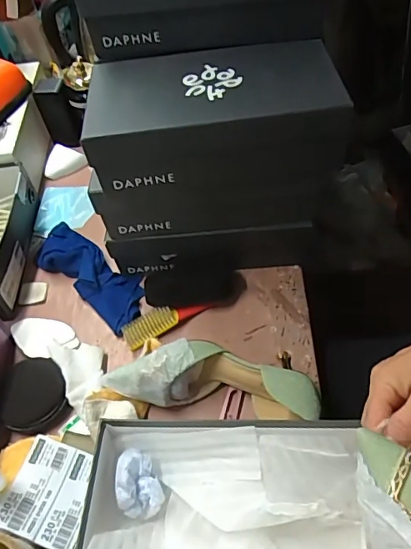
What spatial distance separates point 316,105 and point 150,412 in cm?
42.2

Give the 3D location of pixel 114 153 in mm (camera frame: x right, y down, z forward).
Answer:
(-101, -135, 525)

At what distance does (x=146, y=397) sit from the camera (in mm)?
597

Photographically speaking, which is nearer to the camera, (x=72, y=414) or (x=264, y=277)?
(x=72, y=414)

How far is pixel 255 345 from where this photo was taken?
66.1 cm

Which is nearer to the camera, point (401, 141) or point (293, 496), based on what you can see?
point (293, 496)

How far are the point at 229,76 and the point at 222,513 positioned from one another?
0.477 m

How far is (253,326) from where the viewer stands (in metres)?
0.678

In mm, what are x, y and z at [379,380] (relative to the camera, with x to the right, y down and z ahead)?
(142, 85, 385)

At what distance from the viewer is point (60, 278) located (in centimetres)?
76.2

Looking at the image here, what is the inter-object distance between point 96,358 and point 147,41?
1.381ft

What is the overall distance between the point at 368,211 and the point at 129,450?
3.026ft

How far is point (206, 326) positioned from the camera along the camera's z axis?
683 mm

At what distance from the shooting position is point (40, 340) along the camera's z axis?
676mm

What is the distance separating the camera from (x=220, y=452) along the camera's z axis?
0.514 meters

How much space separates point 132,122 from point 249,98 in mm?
134

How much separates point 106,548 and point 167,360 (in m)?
0.196

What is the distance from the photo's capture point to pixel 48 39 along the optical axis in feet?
3.141

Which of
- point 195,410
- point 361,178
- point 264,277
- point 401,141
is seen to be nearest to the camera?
point 195,410

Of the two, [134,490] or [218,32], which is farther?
[218,32]

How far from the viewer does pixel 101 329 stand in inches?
27.66

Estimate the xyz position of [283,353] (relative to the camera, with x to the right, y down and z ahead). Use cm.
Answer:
(10.7, 10.6, 64.2)

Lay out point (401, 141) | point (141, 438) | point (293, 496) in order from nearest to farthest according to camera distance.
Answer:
point (293, 496) < point (141, 438) < point (401, 141)
